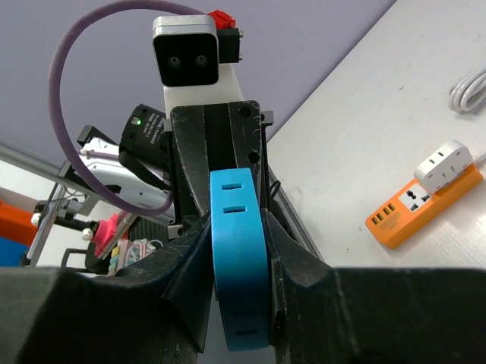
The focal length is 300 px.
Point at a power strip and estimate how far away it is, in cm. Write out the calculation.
Position in the image: (412, 208)
Opposite edges: (410, 181), (436, 215)
Apparent size = sqrt((436 - 410)^2 + (215 - 181)^2) = 43 px
Physical size: about 5.7 cm
Distance from the camera = focal length * physical size / apparent size = 300 * 5.7 / 43 = 39.8 cm
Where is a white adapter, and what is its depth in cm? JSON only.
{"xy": [448, 162], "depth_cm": 36.0}
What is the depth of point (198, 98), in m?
0.22
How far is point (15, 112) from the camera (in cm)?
60.6
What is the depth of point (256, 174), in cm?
19.5
